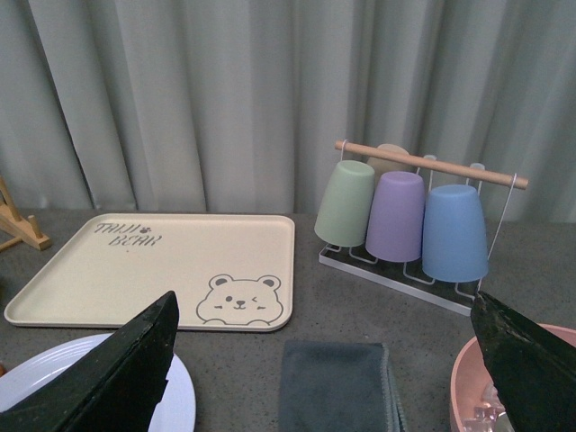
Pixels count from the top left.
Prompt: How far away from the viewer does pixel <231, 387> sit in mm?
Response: Around 389 millimeters.

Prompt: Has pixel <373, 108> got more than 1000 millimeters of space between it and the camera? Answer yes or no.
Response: No.

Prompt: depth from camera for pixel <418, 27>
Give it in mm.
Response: Around 549 millimeters.

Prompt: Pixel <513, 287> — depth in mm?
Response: Around 529 millimeters.

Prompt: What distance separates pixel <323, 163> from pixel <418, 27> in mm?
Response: Around 265 millimeters.

